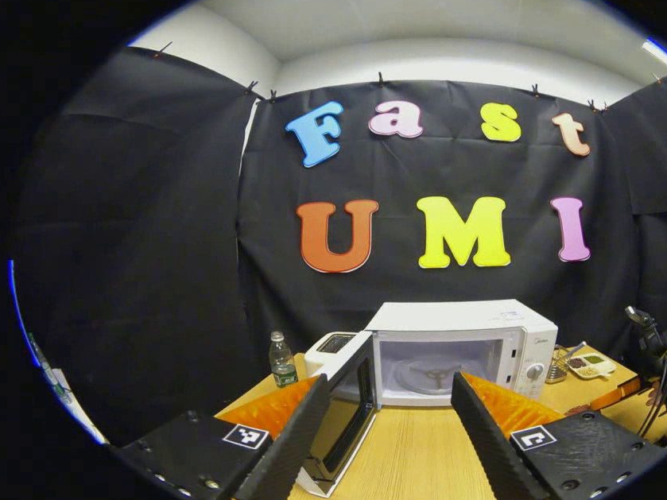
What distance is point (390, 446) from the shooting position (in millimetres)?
325

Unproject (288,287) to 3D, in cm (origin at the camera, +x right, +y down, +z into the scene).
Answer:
(-16.9, 15.0, 91.2)

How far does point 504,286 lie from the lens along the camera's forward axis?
717 millimetres

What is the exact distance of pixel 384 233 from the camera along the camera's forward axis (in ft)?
2.832

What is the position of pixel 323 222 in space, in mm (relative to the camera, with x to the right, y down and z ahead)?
(-40, -110, 916)

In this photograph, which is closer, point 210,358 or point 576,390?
point 576,390

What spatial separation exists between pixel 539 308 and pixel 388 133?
3.118ft

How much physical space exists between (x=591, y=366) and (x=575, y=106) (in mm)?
1301

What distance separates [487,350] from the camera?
1.521 ft

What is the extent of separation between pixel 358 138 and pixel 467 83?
602 millimetres

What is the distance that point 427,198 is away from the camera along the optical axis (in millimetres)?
839

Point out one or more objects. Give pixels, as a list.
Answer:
- open microwave (462, 346)
- water bottle (281, 359)

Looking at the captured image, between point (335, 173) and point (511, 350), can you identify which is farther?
point (335, 173)

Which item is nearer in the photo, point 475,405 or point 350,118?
point 475,405

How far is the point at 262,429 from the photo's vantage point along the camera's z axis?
0.259 feet

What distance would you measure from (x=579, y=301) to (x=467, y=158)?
76.9 cm

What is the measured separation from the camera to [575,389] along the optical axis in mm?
308

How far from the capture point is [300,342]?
916mm
